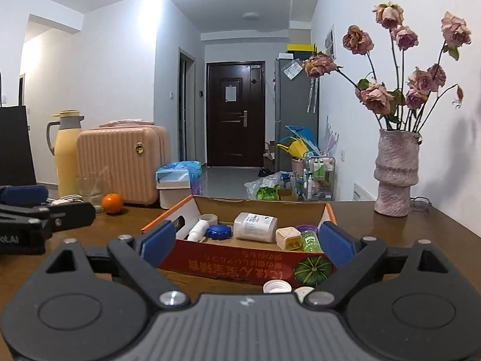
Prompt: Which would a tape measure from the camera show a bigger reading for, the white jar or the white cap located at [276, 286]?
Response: the white jar

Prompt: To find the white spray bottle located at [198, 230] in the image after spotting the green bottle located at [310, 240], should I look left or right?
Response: left

